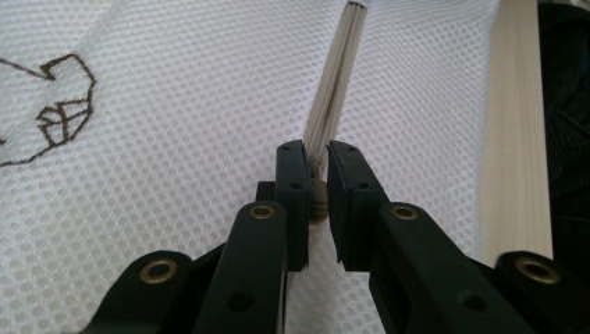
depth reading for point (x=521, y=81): 7 in.
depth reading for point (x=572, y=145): 7 in.
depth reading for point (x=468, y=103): 6 in.
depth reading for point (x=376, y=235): 3 in.
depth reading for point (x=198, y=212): 5 in.
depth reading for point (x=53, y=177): 5 in.
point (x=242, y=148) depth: 5 in.
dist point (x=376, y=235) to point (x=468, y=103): 5 in.
